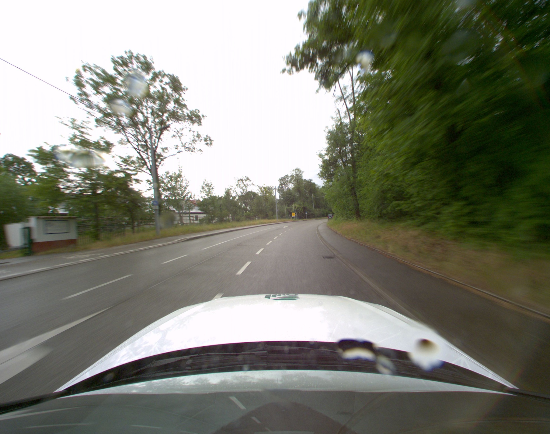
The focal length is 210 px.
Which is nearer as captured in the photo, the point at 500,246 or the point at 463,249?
the point at 500,246

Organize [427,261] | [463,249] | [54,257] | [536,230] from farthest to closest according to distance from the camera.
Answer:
1. [54,257]
2. [427,261]
3. [463,249]
4. [536,230]

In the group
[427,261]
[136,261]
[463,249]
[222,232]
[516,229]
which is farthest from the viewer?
[222,232]

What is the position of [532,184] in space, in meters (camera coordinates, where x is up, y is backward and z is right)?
(0.50, -3.41, 4.19)

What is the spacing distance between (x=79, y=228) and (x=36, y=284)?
12039mm

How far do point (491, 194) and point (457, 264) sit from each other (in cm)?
176

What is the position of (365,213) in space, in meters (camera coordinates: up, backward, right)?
(0.13, -13.98, 5.85)

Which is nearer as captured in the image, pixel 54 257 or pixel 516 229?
pixel 516 229

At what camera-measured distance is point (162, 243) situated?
12344 mm

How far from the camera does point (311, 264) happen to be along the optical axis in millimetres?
6466

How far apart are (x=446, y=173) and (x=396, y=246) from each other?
8.43ft

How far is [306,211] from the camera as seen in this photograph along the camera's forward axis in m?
74.3

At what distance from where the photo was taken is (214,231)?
21.3m

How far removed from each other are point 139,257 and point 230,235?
924cm

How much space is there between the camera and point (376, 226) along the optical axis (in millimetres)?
10470

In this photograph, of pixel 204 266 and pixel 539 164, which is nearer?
pixel 539 164

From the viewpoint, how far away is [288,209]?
7803 centimetres

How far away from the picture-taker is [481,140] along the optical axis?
4.15 metres

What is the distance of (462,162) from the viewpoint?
452cm

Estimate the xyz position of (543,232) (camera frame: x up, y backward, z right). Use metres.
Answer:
(-0.27, -3.42, 4.41)

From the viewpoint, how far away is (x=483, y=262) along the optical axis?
3.94 m

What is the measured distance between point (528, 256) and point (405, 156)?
289 centimetres

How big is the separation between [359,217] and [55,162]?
1959 cm
